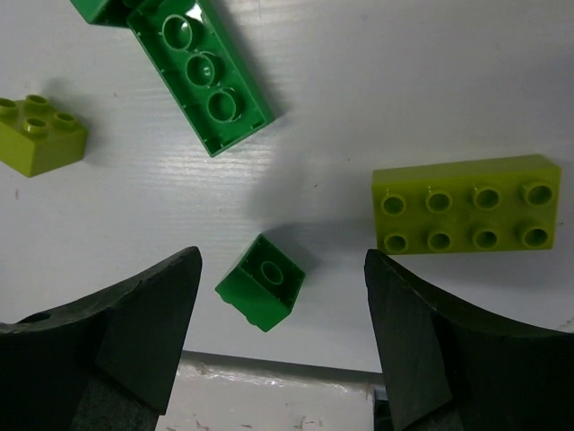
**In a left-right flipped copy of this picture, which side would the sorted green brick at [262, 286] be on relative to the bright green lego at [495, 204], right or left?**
right

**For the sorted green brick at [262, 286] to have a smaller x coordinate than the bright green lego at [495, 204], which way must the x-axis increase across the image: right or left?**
right

